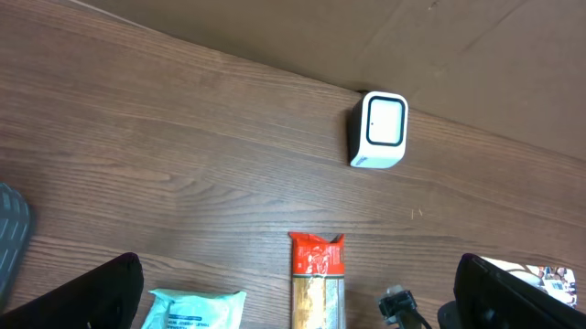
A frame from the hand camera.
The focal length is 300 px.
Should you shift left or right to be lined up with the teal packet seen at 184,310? Left
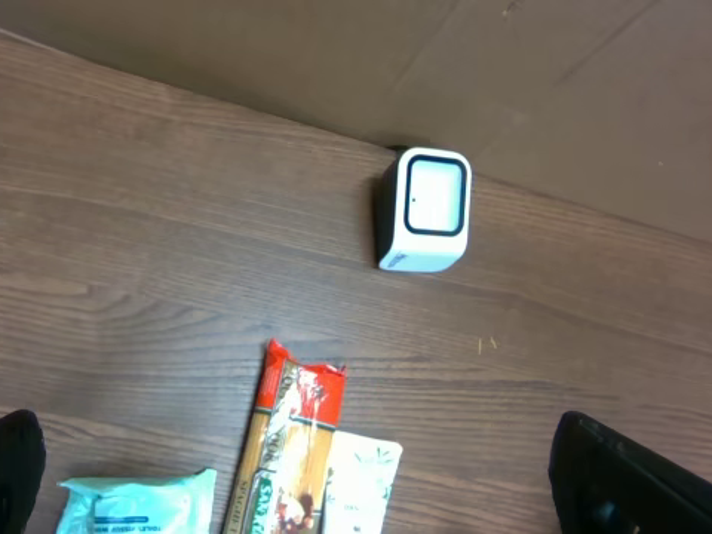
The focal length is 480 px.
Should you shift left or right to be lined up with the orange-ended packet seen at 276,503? Left
